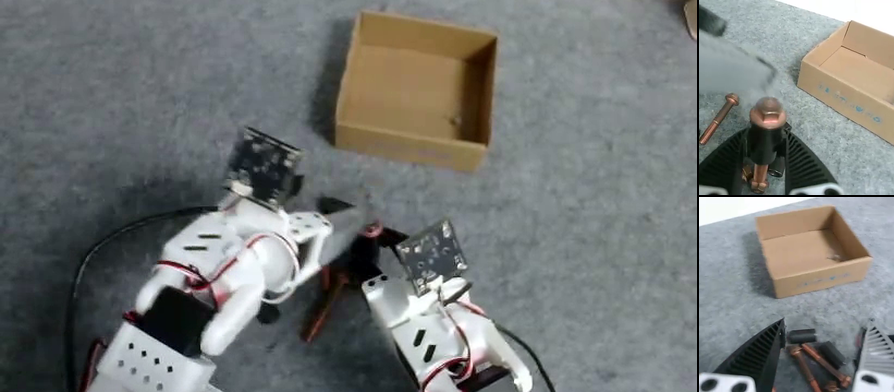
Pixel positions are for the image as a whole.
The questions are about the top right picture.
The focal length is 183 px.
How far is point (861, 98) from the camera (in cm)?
21.2
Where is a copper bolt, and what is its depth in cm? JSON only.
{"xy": [767, 113], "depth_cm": 9.8}
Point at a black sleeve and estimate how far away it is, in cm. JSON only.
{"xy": [765, 142], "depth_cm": 10.4}
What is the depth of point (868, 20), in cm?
39.7
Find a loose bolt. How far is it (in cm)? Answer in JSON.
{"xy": [719, 118], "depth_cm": 22.6}
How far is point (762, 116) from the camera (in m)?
0.098
